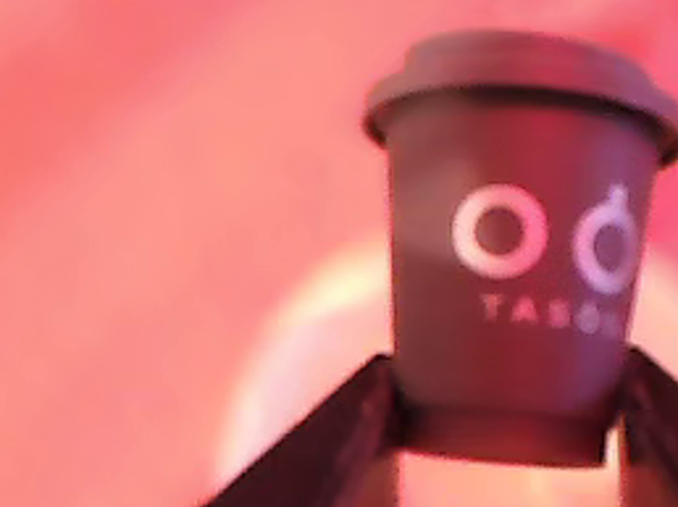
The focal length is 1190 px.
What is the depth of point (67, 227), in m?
0.298
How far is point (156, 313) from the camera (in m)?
0.284
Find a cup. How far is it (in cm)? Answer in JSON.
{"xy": [526, 140], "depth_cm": 11.5}
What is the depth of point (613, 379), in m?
0.119
